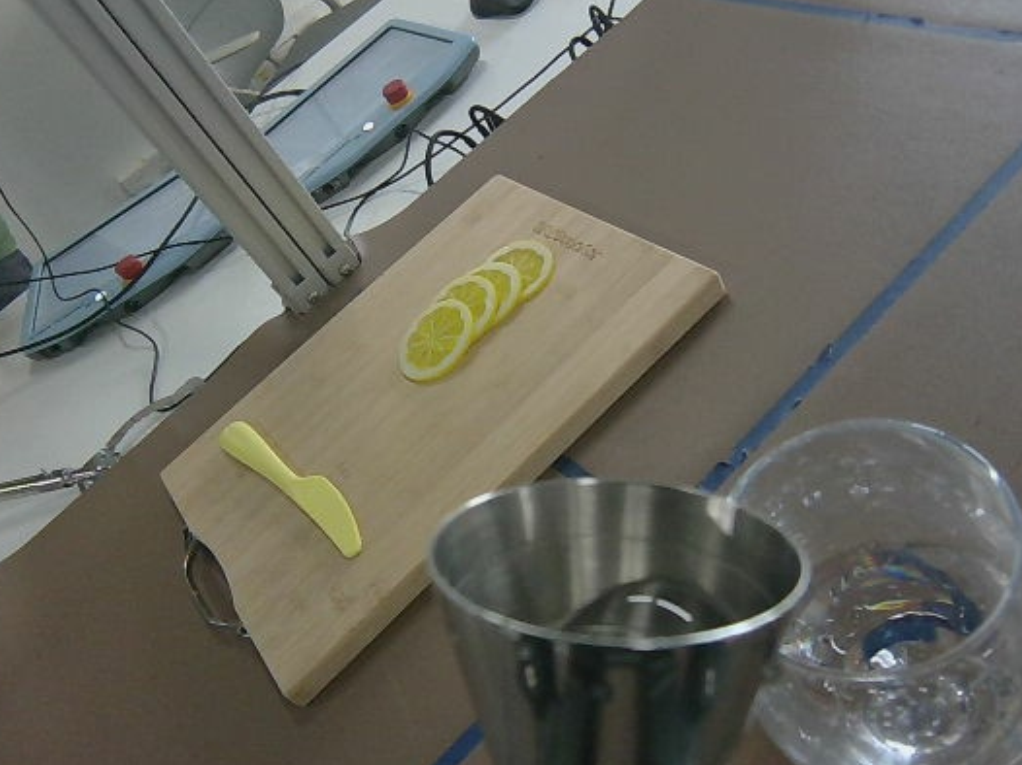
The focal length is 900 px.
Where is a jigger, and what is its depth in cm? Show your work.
Pixel: (614, 649)
Endpoints: (459, 657), (768, 657)
Size in pixels = 768 - 459 = 309 px
Real size ≈ 6.1 cm
Depth = focal length * real size / size in pixels = 900 * 6.1 / 309 = 17.8 cm
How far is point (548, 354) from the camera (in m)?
0.534
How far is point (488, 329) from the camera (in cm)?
56.8
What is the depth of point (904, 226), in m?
0.502
